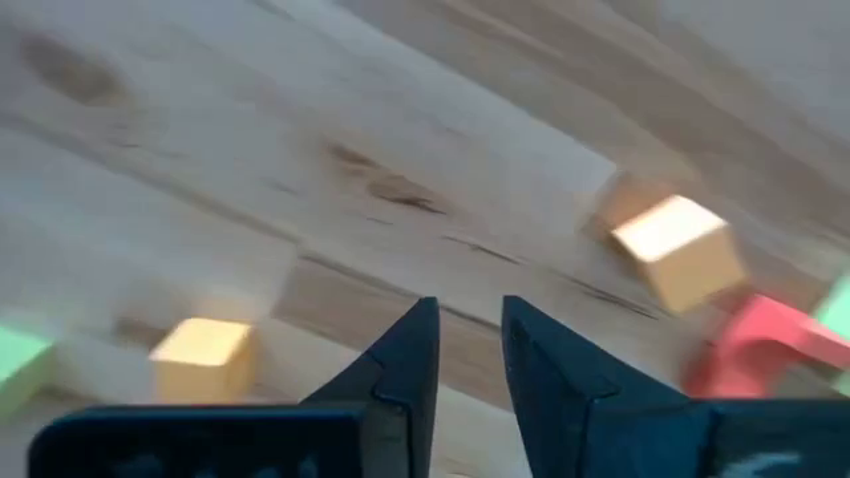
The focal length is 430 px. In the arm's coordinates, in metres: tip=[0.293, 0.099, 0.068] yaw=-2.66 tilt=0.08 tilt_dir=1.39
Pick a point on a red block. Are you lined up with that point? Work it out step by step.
Red block: at (772, 337)
Going straight down, the gripper lands at: (466, 206)
Error right in the picture: about 0.135 m
Error up in the picture: about -0.054 m
Picture right, in the arm's axes = (cos(yaw), sin(yaw)) = (cos(-2.66), sin(-2.66)) = (-0.886, -0.463)
Picture up, in the arm's axes = (-sin(yaw), cos(yaw)) = (0.463, -0.886)
Move = error right * picture right + error up * picture up = 0.135 * (-0.886, -0.463) + (-0.054) * (0.463, -0.886) = (-0.145, -0.015) m
Target = tip + move = (0.293, 0.099) + (-0.145, -0.015) = (0.148, 0.084) m
Distance to move = sqrt((-0.145)^2 + (-0.015)^2) = 0.146 m
Lined up (within 0.02 m)? 0.146 >= 0.02, so no
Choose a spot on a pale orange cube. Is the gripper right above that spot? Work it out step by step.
Pale orange cube: at (202, 357)
Going straight down, the gripper lands at: (466, 206)
Error right in the picture: about -0.112 m
Error up in the picture: about -0.061 m
Picture right, in the arm's axes = (cos(yaw), sin(yaw)) = (cos(-2.66), sin(-2.66)) = (-0.886, -0.463)
Picture up, in the arm's axes = (-sin(yaw), cos(yaw)) = (0.463, -0.886)
Move = error right * picture right + error up * picture up = -0.112 * (-0.886, -0.463) + (-0.061) * (0.463, -0.886) = (0.071, 0.106) m
Target = tip + move = (0.293, 0.099) + (0.071, 0.106) = (0.364, 0.205) m
Distance to move = sqrt(0.071^2 + 0.106^2) = 0.128 m
Lined up (within 0.02 m)? 0.128 >= 0.02, so no
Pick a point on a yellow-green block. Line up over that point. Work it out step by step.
Yellow-green block: at (24, 349)
Going straight down, the gripper lands at: (466, 206)
Error right in the picture: about -0.202 m
Error up in the picture: about -0.066 m
Picture right, in the arm's axes = (cos(yaw), sin(yaw)) = (cos(-2.66), sin(-2.66)) = (-0.886, -0.463)
Picture up, in the arm's axes = (-sin(yaw), cos(yaw)) = (0.463, -0.886)
Move = error right * picture right + error up * picture up = -0.202 * (-0.886, -0.463) + (-0.066) * (0.463, -0.886) = (0.148, 0.152) m
Target = tip + move = (0.293, 0.099) + (0.148, 0.152) = (0.441, 0.251) m
Distance to move = sqrt(0.148^2 + 0.152^2) = 0.212 m
Lined up before the move (within 0.02 m)? 0.212 >= 0.02, so no
